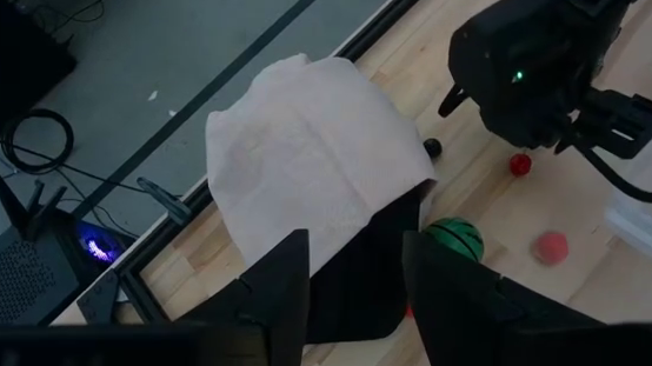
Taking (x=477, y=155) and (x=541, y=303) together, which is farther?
(x=477, y=155)

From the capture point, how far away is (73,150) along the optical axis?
67.51 inches

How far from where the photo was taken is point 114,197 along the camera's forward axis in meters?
1.558

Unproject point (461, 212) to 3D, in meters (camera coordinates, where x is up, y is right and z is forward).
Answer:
(-0.034, 0.156, 0.438)

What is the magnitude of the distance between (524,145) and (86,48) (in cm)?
228.8

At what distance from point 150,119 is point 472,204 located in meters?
1.607

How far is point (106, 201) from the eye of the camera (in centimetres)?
155.8

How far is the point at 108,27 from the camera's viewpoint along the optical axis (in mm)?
2014

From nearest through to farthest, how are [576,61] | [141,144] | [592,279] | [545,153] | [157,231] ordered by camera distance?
[576,61]
[592,279]
[545,153]
[157,231]
[141,144]

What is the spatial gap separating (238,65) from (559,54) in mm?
1608

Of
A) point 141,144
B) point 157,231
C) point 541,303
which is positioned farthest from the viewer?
point 141,144

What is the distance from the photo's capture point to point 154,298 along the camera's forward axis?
0.476 metres

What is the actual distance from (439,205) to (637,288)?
205 mm

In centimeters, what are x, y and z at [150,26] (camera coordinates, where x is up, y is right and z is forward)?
(80.4, -90.4, 194.5)

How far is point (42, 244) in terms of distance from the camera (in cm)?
75.8

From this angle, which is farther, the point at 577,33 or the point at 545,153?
the point at 545,153

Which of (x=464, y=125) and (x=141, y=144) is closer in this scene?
(x=464, y=125)

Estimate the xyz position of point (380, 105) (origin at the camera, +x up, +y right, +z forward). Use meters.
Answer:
(0.059, 0.042, 0.291)

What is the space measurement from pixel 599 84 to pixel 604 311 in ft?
0.889

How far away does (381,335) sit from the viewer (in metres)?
0.368

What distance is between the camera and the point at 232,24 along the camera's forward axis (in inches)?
71.94

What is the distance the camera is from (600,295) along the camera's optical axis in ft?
1.235

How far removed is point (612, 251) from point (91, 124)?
197.9 centimetres
